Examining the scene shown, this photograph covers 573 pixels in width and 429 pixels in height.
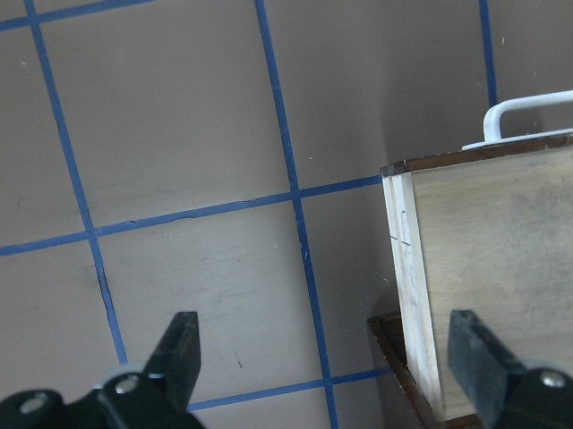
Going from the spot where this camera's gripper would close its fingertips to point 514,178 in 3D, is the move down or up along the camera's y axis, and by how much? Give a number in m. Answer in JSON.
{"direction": "up", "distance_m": 0.070}

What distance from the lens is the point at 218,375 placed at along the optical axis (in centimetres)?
51.0

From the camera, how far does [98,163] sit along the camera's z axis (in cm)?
46.6

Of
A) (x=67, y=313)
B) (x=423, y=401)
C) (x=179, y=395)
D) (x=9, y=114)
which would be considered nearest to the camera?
(x=179, y=395)

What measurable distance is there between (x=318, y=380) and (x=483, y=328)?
1.403 feet

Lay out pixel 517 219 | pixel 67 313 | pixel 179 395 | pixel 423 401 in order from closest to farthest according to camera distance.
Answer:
pixel 179 395
pixel 423 401
pixel 517 219
pixel 67 313

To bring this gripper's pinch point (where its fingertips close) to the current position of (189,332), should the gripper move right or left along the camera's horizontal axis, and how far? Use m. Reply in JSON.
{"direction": "left", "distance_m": 0.044}

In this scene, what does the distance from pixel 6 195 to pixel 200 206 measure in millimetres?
216

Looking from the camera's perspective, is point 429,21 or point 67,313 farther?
point 67,313

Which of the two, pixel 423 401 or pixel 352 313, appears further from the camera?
pixel 352 313

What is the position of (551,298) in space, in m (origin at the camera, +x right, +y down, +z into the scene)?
(0.235, 0.077, 0.379)

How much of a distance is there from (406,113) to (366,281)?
20.0 centimetres

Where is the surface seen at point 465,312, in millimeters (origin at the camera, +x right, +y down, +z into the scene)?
(56, 32, 137)

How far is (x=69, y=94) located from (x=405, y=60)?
0.370 metres

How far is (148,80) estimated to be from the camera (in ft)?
1.494

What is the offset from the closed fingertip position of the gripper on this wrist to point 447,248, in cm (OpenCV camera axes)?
(12.7, -0.7, 21.7)

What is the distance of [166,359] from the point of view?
0.367 ft

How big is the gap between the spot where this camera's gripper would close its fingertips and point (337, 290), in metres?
0.347

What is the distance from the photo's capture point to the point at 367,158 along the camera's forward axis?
0.478m

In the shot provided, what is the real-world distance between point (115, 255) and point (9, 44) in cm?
25.3

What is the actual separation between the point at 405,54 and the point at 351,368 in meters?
0.375

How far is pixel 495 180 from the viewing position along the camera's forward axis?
37.4 centimetres

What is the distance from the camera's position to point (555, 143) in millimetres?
305

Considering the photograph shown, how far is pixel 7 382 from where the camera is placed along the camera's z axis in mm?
500

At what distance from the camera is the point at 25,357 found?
49.7cm

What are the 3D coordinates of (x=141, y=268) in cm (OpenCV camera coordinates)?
(-17.7, 6.4, 48.6)

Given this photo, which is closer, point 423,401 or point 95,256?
point 423,401
